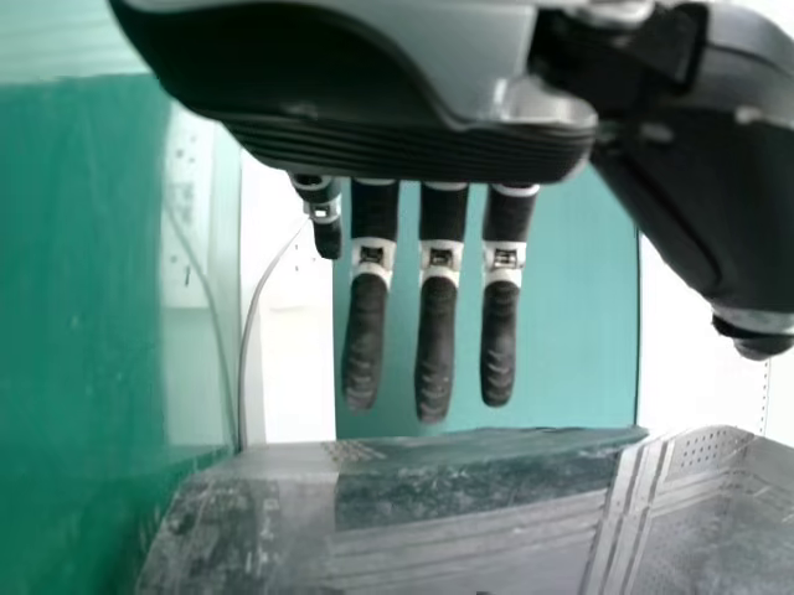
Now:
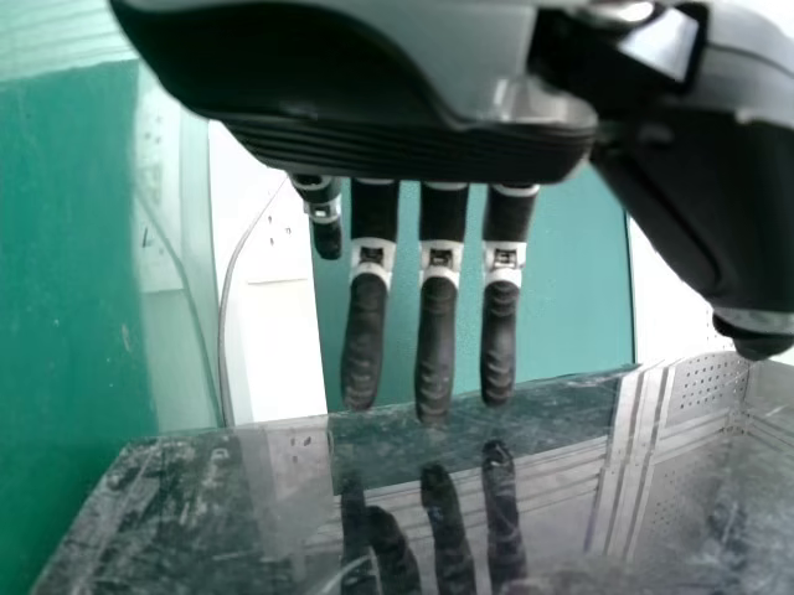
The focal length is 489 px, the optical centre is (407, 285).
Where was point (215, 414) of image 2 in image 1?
[232, 435]
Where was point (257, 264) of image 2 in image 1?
[281, 291]
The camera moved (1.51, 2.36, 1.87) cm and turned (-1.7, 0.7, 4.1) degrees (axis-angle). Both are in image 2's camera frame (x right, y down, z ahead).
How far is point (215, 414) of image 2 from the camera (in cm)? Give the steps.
In image 1: (232, 435)
Lens distortion: too large to triangulate
Estimated depth ≈ 42.7 cm
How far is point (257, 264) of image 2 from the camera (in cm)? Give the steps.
In image 1: (281, 291)
Lens distortion: small
Corrected for the turn = (281, 291) rotated by (1.7, -0.7, -4.1) degrees = (275, 286)
Parallax in y = 286 - 264 = 22 px
Pixels from centre = 286 - 285 = 1 px
Depth = (focal length × move down - pixels from centre × move ahead) / parallax = (489 × 2.36 - 1 × 1.87) / 22 = (1154.04 - 1.87) / 22 = 1152.17 / 22 = 52.4 cm
